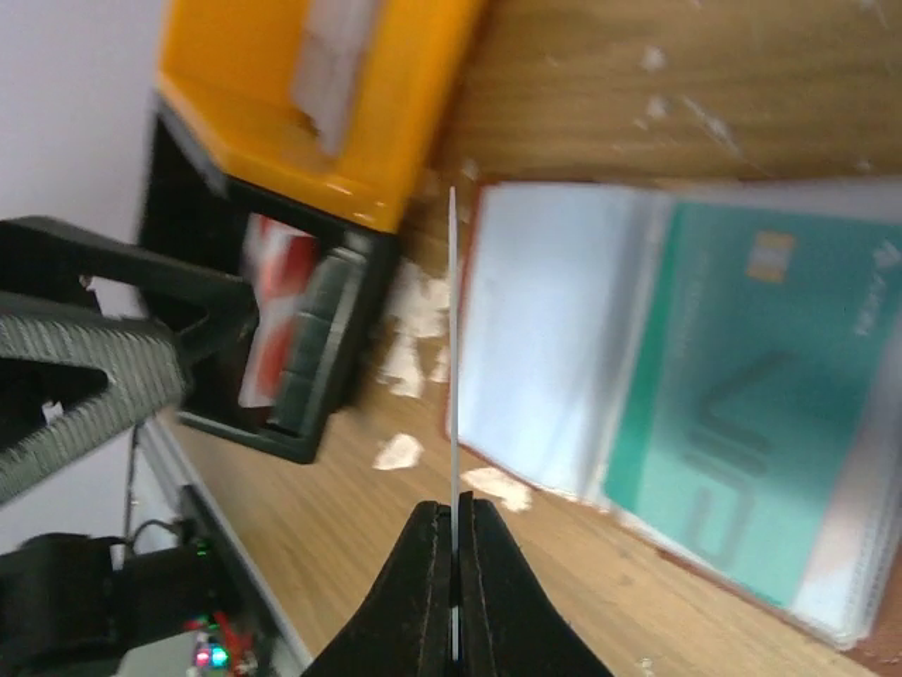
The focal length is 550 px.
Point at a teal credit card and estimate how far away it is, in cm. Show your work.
Position in the image: (775, 303)
Edge pixels: (708, 561), (797, 214)
Apparent size = sqrt((797 - 708)^2 + (561 - 214)^2) = 358 px
Real size ≈ 8.4 cm
Depth = focal length * real size / apparent size = 550 * 8.4 / 358 = 12.9 cm
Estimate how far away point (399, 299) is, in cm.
25.6
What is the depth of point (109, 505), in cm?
66.5
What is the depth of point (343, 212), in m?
0.21
